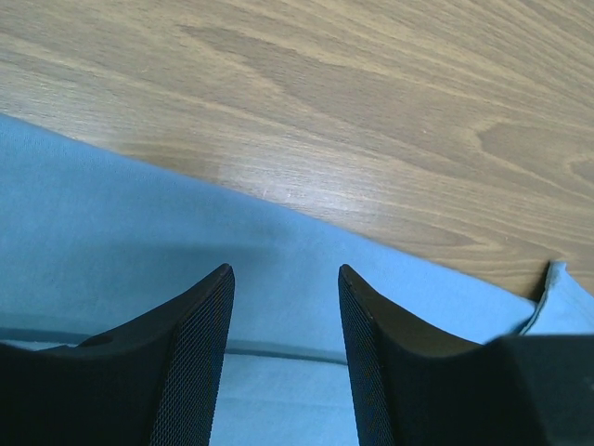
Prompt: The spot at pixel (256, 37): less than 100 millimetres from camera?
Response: No.

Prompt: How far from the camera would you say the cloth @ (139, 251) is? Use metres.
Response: Approximately 0.16 metres.

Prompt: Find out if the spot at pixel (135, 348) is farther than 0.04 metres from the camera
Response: Yes.

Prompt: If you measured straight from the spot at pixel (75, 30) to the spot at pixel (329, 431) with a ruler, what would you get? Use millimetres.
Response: Approximately 234 millimetres.

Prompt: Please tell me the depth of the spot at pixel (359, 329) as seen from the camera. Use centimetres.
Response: Approximately 10 centimetres.

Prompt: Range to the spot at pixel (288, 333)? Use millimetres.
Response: Approximately 193 millimetres.

